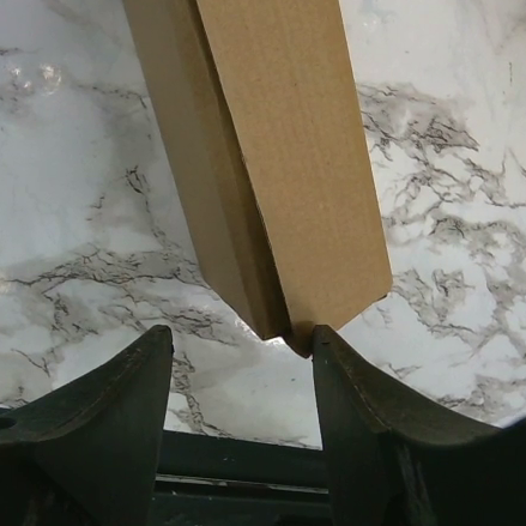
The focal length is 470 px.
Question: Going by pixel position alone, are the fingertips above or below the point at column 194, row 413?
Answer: above

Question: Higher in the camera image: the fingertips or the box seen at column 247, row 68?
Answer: the box seen at column 247, row 68

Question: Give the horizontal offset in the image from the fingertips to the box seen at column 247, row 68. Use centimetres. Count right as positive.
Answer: +0.3

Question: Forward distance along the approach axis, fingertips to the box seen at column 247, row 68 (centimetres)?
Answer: 4.5

